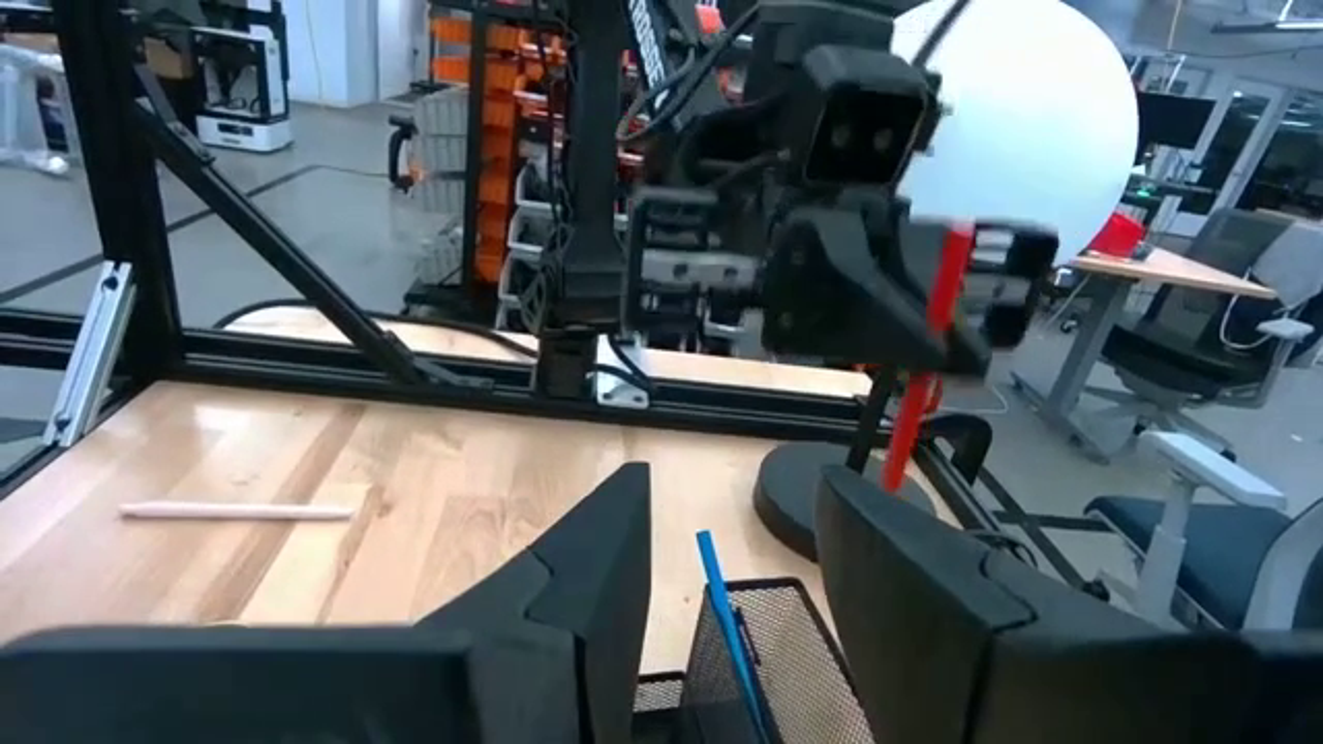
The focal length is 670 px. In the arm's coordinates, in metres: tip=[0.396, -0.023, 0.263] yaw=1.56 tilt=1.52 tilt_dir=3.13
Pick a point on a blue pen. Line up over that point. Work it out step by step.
Blue pen: pixel (724, 616)
Where the gripper would land: below the image
Offset right in the image: about 0.043 m
Offset up in the image: about 0.152 m
Image right, in the arm's axes = (cos(yaw), sin(yaw)) = (cos(1.56), sin(1.56)) = (0.011, 1.000)
Image up, in the arm's axes = (-sin(yaw), cos(yaw)) = (-1.000, 0.011)
Move = offset right * image right + offset up * image up = 0.043 * (0.011, 1.000) + 0.152 * (-1.000, 0.011) = (-0.152, 0.045) m
Target = tip + move = (0.396, -0.023) + (-0.152, 0.045) = (0.244, 0.022) m
Length of the move = sqrt((-0.152)^2 + 0.045^2) = 0.159 m
Lined up to begin with (within 0.02 m)? 0.159 >= 0.02, so no
